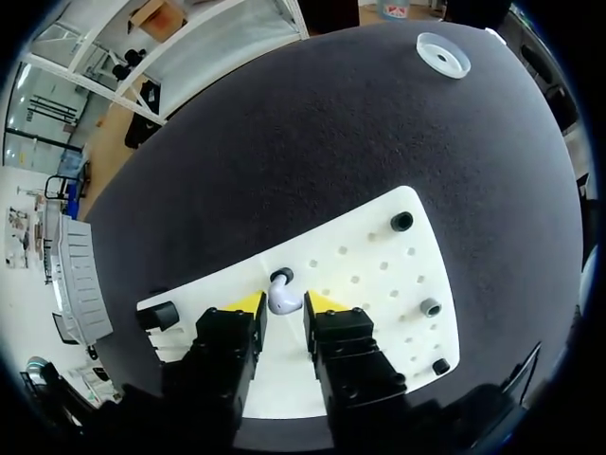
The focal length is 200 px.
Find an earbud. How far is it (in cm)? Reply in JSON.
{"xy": [282, 293], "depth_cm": 10.2}
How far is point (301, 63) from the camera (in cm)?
14.5
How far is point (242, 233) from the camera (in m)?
0.147
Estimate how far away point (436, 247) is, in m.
0.106
